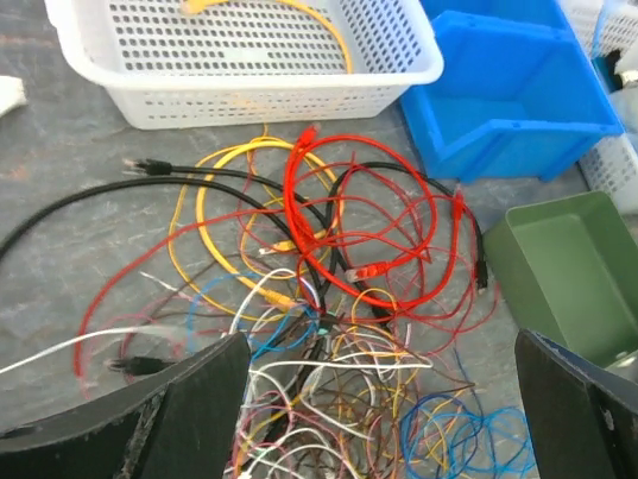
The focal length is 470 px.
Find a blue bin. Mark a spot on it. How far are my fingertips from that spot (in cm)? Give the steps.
Where the fingertips would meet: pixel (381, 345), depth ≈ 14.9 cm
Blue bin: pixel (518, 106), depth ≈ 67.7 cm
Forward = object depth − fingertip depth = 67.7 − 14.9 = 52.8 cm
Right of the fingertips ≈ 19.4 cm
Down from the fingertips ≈ -28.3 cm
Distance = √(forward² + right² + down²) = √(52.8² + 19.4² + (-28.3)²) = 63.0 cm
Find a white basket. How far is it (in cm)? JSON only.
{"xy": [254, 60], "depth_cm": 52.9}
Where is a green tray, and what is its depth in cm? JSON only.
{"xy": [576, 279], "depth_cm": 59.1}
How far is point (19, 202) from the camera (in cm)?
38.8
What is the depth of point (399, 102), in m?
0.593
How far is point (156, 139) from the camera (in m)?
0.454
